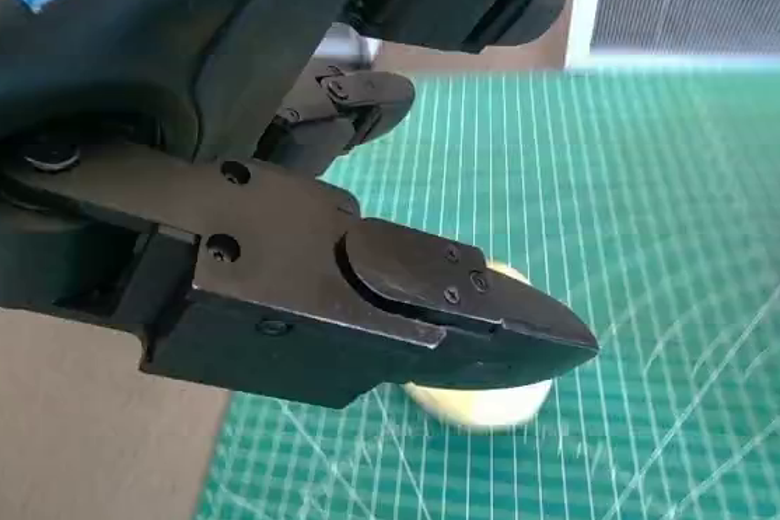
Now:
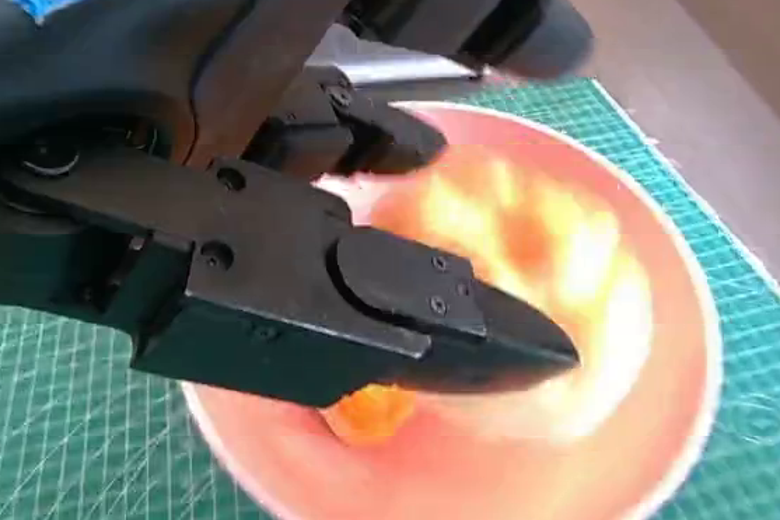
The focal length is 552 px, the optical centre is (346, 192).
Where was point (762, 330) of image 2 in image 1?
out of view
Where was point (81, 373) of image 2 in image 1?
[641, 242]
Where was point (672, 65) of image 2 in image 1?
out of view
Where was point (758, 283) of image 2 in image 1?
out of view
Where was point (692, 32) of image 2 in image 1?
out of view
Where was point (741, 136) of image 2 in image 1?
out of view
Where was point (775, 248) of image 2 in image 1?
out of view
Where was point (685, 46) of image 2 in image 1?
out of view
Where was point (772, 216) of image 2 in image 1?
out of view
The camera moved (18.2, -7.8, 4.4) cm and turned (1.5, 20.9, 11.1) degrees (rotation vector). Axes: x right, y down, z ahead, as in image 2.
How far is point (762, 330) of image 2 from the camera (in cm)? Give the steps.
In image 1: out of view, so can't triangulate
Depth by eye ≈ 28.4 cm
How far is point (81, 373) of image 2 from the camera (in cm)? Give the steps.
In image 1: (641, 242)
Lens distortion: small
Without the rotation = (641, 242) rotated by (-1.5, -20.9, -11.1) degrees = (422, 217)
Parallax in x = 422 - 81 = 341 px
Pixels from centre = 422 - 346 = 76 px
Depth = (focal length * move right - pixels from centre * move ahead) / parallax = (552 * 18.2 - 76 * 4.4) / 341 = (10046.4 - 334.4) / 341 = 9712 / 341 = 28.5 cm
